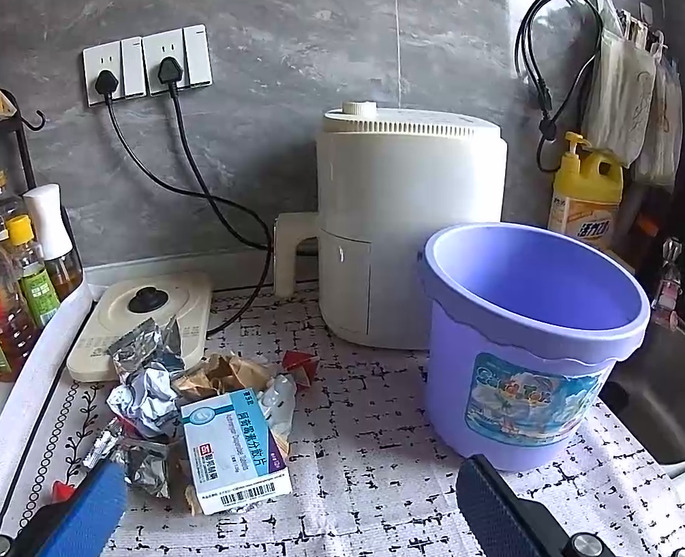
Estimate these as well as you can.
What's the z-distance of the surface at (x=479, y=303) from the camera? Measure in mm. 255
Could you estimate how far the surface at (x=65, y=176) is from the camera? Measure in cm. 51.0
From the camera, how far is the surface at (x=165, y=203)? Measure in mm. 566
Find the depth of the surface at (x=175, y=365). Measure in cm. 39.7
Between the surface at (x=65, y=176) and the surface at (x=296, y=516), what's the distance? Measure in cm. 55.4
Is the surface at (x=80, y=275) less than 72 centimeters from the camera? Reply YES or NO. YES
